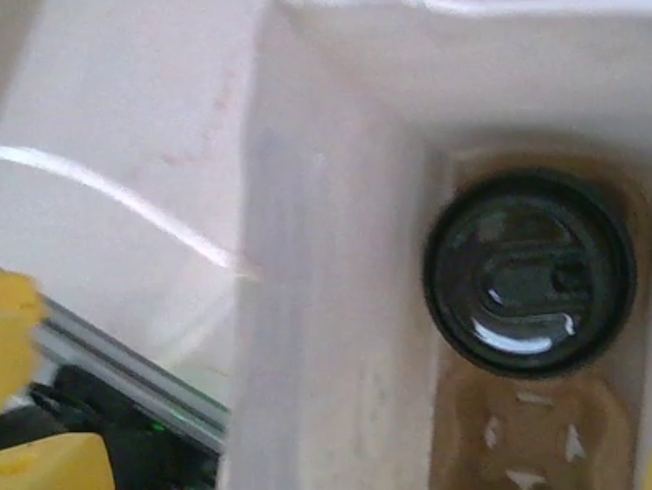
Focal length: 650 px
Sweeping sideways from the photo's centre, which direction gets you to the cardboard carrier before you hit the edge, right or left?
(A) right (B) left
A
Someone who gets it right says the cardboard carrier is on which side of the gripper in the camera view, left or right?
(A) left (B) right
B
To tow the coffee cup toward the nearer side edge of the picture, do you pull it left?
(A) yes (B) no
B
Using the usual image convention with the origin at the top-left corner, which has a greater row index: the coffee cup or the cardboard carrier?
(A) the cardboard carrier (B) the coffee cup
A
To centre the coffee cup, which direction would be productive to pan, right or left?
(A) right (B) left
A
